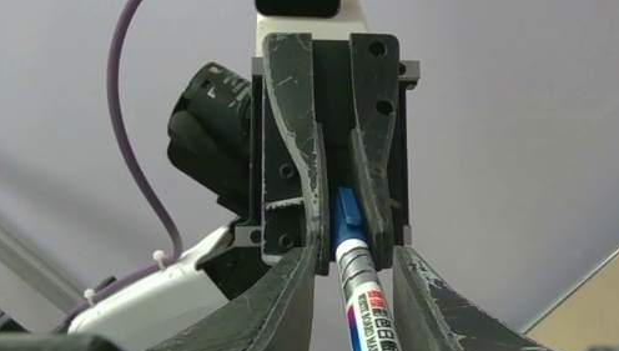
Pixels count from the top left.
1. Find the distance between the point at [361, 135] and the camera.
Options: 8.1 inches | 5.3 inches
8.1 inches
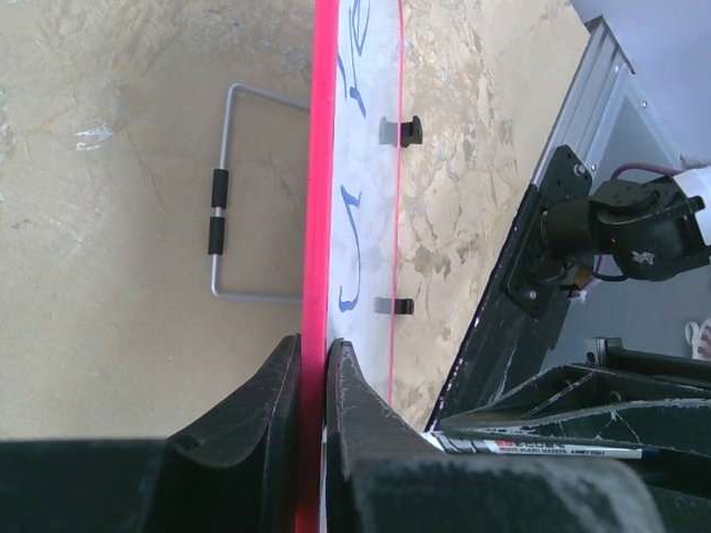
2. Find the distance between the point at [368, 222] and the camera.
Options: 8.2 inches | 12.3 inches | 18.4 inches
8.2 inches
